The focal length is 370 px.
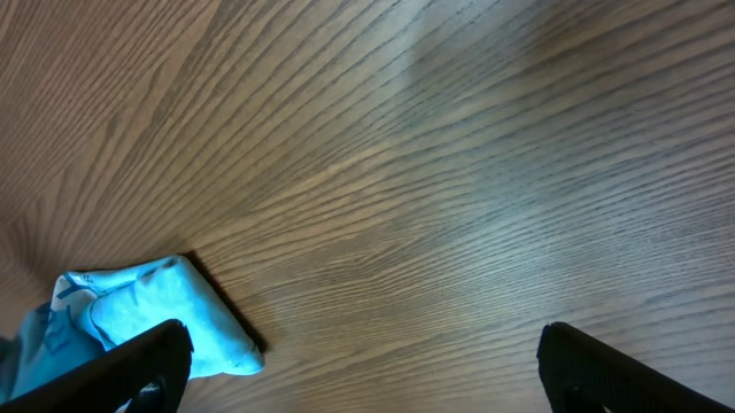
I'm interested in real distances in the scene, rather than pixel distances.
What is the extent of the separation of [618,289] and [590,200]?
0.068 meters

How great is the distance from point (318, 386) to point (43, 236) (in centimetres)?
36.5

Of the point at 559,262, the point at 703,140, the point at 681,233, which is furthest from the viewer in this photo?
the point at 559,262

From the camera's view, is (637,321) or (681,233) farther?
(637,321)

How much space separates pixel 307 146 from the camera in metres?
0.252

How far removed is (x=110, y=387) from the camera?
66 mm

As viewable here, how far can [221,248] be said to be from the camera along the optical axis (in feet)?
1.101

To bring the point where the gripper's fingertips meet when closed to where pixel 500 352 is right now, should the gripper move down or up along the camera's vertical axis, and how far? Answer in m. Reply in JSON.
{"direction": "down", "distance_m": 0.081}

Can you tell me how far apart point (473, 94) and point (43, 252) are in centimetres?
53.1

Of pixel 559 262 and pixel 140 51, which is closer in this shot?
pixel 559 262

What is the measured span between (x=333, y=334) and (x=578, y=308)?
8.05 inches

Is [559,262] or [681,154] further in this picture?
[559,262]

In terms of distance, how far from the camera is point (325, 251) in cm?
29.6

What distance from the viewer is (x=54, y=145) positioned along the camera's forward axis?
0.339m

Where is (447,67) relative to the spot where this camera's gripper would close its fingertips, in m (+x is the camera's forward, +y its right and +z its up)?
(0.104, 0.045, 0.108)

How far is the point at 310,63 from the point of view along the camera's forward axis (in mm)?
222

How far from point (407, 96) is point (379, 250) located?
11.6 cm

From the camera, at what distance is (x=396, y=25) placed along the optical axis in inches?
7.74

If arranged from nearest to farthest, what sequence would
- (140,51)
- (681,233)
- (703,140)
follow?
(703,140) → (681,233) → (140,51)

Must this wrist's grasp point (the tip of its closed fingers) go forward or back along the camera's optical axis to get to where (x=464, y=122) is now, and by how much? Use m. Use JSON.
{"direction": "forward", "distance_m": 0.115}

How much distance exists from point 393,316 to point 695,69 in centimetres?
24.3

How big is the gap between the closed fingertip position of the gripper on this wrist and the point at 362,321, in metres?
0.239

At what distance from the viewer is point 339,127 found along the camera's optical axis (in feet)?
0.779

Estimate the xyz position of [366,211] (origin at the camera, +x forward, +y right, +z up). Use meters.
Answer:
(0.263, 0.002, -0.005)

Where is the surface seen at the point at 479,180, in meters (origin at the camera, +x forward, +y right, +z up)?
(0.224, 0.069, 0.015)

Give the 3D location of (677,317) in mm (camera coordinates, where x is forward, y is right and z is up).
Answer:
(227, 193, -69)

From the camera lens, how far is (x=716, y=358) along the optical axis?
9.17 inches
